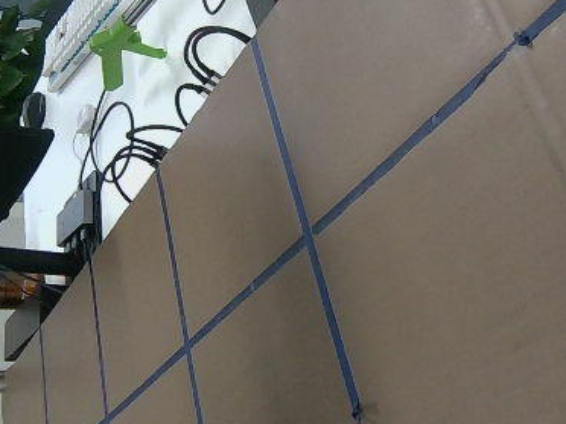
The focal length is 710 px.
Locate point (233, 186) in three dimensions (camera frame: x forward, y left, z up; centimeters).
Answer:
(73.1, 5.1, 2.7)

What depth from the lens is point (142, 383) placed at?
0.864 metres

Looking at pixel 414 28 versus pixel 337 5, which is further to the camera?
pixel 337 5

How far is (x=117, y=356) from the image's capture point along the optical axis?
0.932 m

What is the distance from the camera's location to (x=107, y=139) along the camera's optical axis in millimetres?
1253

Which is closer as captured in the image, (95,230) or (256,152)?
(256,152)

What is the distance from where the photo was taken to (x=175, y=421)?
78.5 centimetres

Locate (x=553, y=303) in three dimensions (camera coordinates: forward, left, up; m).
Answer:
(0.414, -0.159, -0.054)

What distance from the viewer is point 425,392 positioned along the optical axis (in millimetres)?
490

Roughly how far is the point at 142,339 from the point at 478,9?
22.84 inches

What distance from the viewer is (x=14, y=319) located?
4.449 feet

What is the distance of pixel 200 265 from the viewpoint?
0.773 metres

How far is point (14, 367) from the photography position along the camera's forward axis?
4.301 feet

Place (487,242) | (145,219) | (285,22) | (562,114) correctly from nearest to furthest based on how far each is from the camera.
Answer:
1. (562,114)
2. (487,242)
3. (285,22)
4. (145,219)

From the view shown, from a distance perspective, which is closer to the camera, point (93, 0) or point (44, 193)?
point (93, 0)

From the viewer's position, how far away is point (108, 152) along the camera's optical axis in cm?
124.6

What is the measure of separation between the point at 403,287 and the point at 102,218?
2.642ft

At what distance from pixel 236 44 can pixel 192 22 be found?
0.163 m

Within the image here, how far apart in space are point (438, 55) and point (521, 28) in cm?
7.0

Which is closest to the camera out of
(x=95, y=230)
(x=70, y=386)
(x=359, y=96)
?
(x=359, y=96)

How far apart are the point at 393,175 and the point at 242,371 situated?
10.39 inches

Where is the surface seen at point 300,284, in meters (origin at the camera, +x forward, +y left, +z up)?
(0.620, -0.015, -0.064)

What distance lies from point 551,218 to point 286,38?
0.345 m
